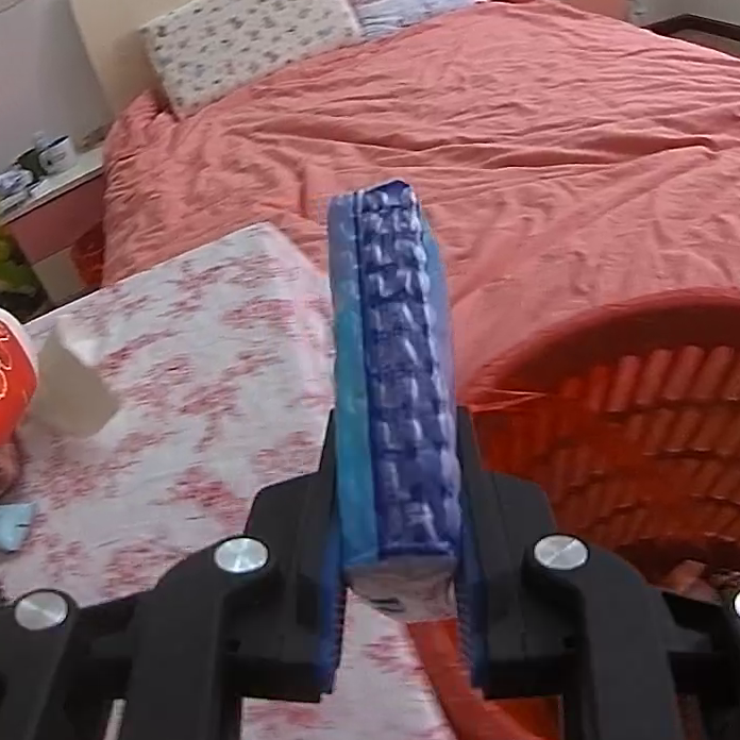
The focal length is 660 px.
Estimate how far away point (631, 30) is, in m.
1.594
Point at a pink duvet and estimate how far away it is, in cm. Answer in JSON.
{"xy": [585, 163], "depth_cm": 107.3}
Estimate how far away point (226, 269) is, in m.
0.515
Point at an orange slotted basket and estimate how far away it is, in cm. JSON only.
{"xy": [715, 436], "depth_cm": 38.6}
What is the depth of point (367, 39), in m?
2.065
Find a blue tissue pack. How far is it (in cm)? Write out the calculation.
Location: (396, 436)
Edge pixels: (334, 403), (452, 398)
Size in pixels = √((452 - 334)² + (403 - 398)²) = 118 px
Physical size ≈ 1.8 cm
Depth = focal length · physical size / size in pixels = 660 · 1.8 / 118 = 10.1 cm
